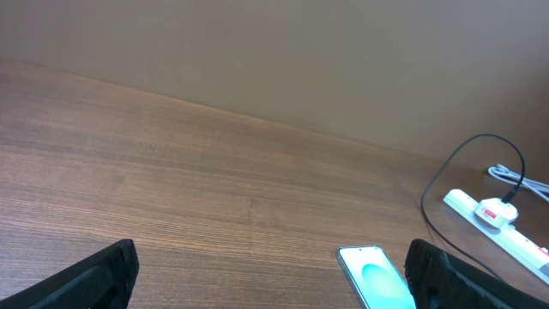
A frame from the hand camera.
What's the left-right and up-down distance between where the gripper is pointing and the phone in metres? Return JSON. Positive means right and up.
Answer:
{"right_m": 0.119, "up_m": -0.197}
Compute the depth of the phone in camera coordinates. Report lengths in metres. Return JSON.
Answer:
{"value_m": 0.315}
